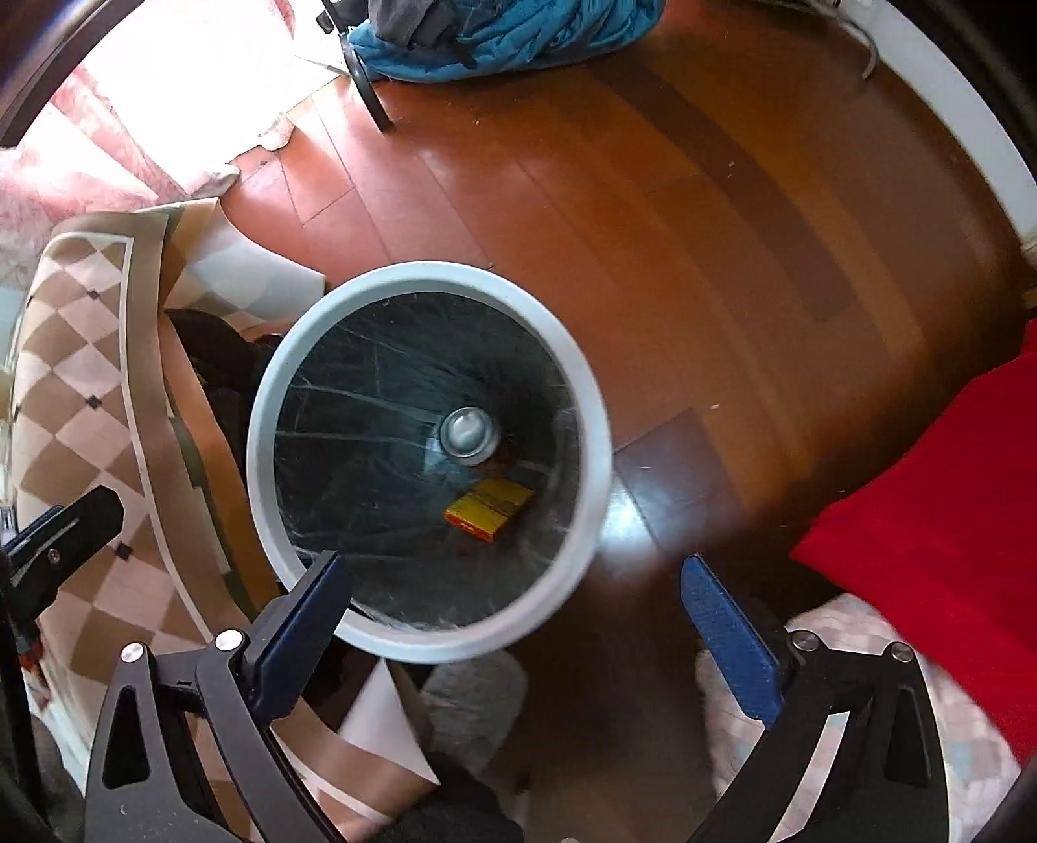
1. What does the cola can measure across?
[A] 54 millimeters
[B] 28 millimeters
A
2. Checking: how far is the yellow cigarette pack near (490, 510) from the cola can near (468, 435)?
[A] 100 millimeters
[B] 191 millimeters
[C] 27 millimeters
[D] 52 millimeters
A
